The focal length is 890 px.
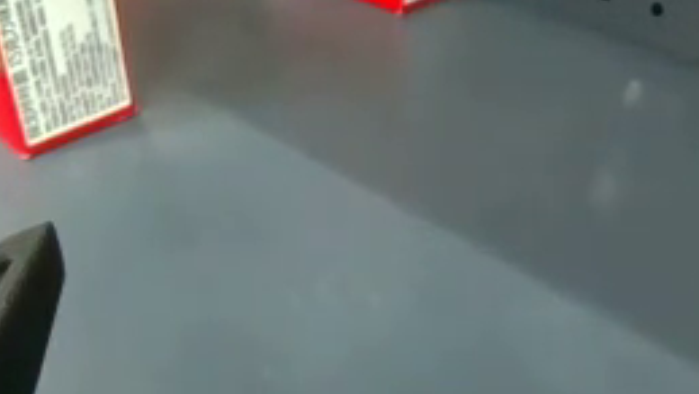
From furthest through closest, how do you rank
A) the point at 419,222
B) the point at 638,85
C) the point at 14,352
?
the point at 638,85 → the point at 419,222 → the point at 14,352

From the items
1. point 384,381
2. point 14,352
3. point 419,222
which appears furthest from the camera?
point 419,222

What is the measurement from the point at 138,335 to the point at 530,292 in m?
0.118

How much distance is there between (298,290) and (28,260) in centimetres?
16.1

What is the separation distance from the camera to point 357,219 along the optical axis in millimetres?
298

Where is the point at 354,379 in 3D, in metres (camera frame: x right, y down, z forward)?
(0.001, 0.050, 0.242)

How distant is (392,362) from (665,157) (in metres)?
0.145

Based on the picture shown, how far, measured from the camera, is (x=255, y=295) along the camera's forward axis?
267 millimetres

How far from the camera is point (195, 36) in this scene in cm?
40.2

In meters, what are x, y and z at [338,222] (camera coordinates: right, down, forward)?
(-0.004, 0.009, 0.297)

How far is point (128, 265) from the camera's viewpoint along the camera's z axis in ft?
0.914

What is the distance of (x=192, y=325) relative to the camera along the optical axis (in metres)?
0.257

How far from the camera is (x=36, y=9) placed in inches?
12.01

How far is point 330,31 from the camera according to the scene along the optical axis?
407mm

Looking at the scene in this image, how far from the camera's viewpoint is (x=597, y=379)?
0.799 ft

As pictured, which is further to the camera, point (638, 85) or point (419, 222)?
point (638, 85)

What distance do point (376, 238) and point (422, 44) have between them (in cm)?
13.6

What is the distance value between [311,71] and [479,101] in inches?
2.81

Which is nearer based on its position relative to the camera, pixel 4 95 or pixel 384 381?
pixel 384 381

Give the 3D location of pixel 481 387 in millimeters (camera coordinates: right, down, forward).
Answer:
(36, 52, 240)

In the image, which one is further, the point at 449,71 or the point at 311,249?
the point at 449,71

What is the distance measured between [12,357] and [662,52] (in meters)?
0.345

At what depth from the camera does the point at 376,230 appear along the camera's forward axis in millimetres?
293
